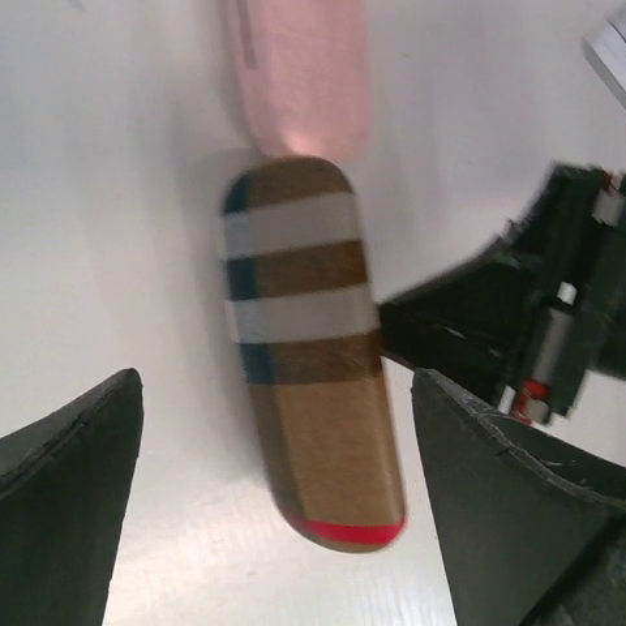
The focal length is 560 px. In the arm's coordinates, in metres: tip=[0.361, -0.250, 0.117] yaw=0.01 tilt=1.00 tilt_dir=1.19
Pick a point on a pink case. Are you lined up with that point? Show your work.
Pink case: pixel (301, 48)
Spot straight below the gripper: (151, 360)
Error right in the image ≈ 0.051 m
Error up in the image ≈ 0.130 m
Image right, in the arm's axes = (cos(yaw), sin(yaw)) = (cos(0.01), sin(0.01)) = (1.000, 0.010)
Image up, in the arm's axes = (-sin(yaw), cos(yaw)) = (-0.010, 1.000)
Move = error right · image right + error up · image up = 0.051 · (1.000, 0.010) + 0.130 · (-0.010, 1.000) = (0.050, 0.131) m
Target = tip + move = (0.361, -0.250) + (0.050, 0.131) = (0.411, -0.119) m
Distance to move = √(0.050² + 0.131²) = 0.140 m
Lined up (within 0.02 m)? 0.140 ≥ 0.02, so no
